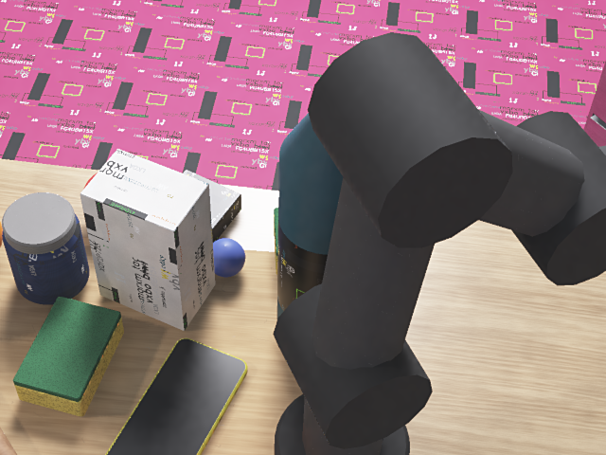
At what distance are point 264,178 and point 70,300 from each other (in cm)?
122.5

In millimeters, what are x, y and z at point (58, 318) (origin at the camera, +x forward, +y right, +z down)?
(1016, -234, 87)

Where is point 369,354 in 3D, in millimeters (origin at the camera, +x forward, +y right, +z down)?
(776, 49, 93)

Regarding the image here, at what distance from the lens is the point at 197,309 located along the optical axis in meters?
1.064

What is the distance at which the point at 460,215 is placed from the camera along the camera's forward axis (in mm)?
659

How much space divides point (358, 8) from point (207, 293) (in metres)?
1.661

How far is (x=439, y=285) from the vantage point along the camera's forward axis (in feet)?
3.598

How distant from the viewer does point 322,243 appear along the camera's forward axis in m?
0.909

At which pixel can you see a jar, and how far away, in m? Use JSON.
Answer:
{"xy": [44, 247], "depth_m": 0.999}

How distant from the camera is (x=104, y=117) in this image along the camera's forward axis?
234.0cm

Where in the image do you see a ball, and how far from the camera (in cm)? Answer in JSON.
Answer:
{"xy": [228, 257], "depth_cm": 106.8}

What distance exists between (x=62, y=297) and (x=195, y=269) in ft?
0.442

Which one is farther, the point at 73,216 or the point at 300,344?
the point at 73,216

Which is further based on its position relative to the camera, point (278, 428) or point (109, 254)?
point (109, 254)

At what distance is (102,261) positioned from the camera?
102.5cm

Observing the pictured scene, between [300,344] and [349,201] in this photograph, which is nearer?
[349,201]

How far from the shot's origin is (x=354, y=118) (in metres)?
0.637

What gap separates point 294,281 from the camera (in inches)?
38.09

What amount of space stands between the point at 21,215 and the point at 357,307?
420 millimetres
